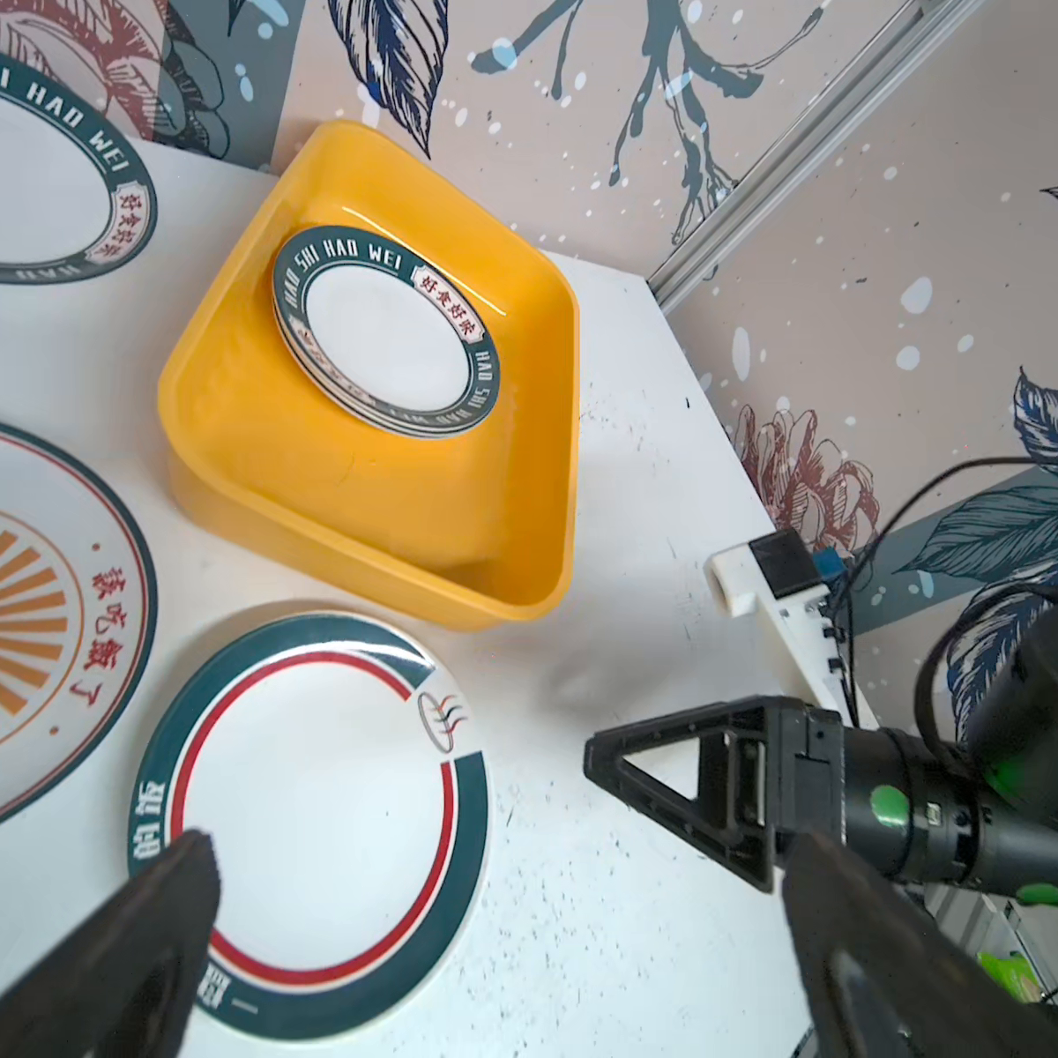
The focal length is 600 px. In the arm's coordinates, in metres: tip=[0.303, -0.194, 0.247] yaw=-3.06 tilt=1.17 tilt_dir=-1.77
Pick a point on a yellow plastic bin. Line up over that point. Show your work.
Yellow plastic bin: at (435, 523)
Going straight down, the gripper lands at: (191, 936)
Offset right in the image: about 0.097 m
Offset up in the image: about 0.231 m
Image right, in the arm's axes = (cos(yaw), sin(yaw)) = (cos(-3.06), sin(-3.06)) = (-0.997, -0.082)
Image up, in the arm's axes = (-sin(yaw), cos(yaw)) = (0.082, -0.997)
Move = offset right * image right + offset up * image up = 0.097 * (-0.997, -0.082) + 0.231 * (0.082, -0.997) = (-0.078, -0.238) m
New position = tip + move = (0.303, -0.194) + (-0.078, -0.238) = (0.225, -0.432) m
Length of the move = sqrt((-0.078)^2 + (-0.238)^2) = 0.250 m
Already lined up (within 0.02 m)? 0.250 >= 0.02, so no
